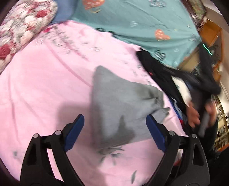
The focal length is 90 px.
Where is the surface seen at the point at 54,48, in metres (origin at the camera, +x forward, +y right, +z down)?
(0.269, -0.244, -0.173)

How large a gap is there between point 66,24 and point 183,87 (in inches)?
39.30

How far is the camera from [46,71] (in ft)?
0.698

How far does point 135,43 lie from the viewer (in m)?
0.621

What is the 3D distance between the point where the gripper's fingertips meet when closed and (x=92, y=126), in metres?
0.102

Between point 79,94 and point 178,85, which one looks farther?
point 178,85

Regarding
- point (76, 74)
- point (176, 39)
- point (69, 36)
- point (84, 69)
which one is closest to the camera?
point (76, 74)

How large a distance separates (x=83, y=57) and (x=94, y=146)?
0.315 metres

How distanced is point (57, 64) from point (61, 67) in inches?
0.85

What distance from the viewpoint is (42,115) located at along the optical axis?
0.148m

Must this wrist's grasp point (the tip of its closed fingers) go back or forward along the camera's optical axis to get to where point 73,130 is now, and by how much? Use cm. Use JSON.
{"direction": "back", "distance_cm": 5.1}

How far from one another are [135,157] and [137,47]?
26.29 inches

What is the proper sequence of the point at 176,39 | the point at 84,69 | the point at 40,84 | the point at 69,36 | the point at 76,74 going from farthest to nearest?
1. the point at 176,39
2. the point at 69,36
3. the point at 84,69
4. the point at 76,74
5. the point at 40,84

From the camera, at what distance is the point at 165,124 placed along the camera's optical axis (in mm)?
344

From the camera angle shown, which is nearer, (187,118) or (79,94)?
(79,94)

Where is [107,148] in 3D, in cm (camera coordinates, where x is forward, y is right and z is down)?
(17.6, -1.6, 13.6)

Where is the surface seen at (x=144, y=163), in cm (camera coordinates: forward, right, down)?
(17.8, 8.7, 20.9)

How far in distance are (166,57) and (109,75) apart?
0.840 m

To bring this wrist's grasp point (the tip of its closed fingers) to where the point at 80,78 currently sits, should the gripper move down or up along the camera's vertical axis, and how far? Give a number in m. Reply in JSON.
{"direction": "up", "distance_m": 0.076}

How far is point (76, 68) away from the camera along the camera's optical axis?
279 mm

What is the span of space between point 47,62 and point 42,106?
6.44 inches

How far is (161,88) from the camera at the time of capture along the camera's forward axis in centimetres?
53.1

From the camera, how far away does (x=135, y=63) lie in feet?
1.665

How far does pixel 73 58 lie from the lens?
0.974ft

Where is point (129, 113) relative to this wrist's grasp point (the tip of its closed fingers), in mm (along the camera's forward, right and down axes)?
(80, 37, 20)

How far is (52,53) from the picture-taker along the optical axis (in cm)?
25.4

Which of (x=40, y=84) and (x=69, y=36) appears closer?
(x=40, y=84)
